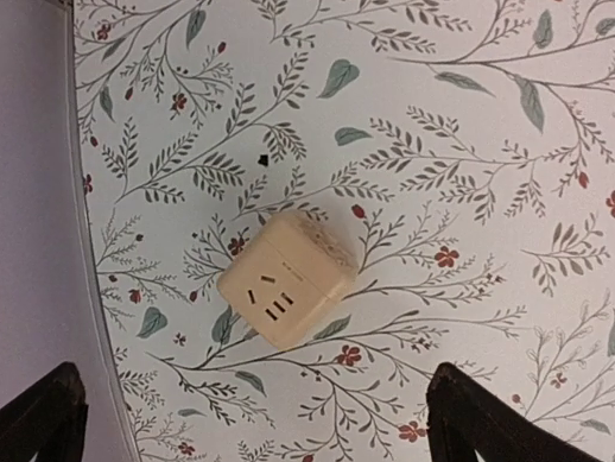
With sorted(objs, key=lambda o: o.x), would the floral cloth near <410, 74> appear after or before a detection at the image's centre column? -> after
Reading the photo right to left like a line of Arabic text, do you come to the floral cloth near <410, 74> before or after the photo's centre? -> before
